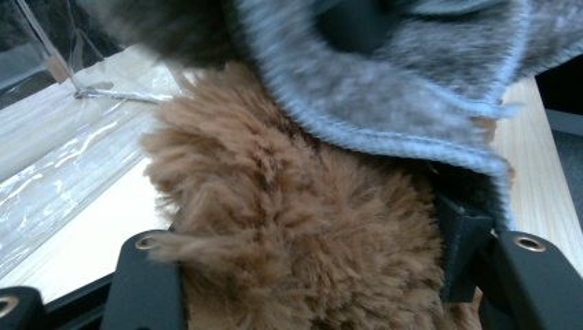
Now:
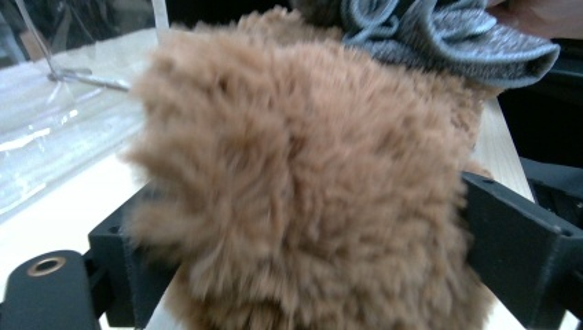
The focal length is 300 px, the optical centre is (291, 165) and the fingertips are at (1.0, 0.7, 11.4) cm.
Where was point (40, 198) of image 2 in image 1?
[80, 212]
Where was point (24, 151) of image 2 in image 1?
[64, 169]
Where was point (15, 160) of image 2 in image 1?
[57, 178]
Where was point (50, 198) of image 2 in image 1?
[89, 210]
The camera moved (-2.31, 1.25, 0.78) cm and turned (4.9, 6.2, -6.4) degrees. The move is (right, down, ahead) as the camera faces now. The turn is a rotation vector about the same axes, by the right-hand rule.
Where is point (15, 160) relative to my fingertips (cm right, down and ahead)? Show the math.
In image 1: (57, 178)
Lens distortion: small, but there's too little parallax to triangulate reliably
Estimated depth ≈ 23.7 cm
Right of the camera ≈ -22.1 cm
Down from the camera ≈ -0.4 cm
From the fingertips = (right, down, depth) - fingertips = (-22.1, -0.4, 23.7) - (1.0, 0.7, 11.4) = (-23.1, -1.1, 12.3) cm
Is that point where the fingertips would close? no
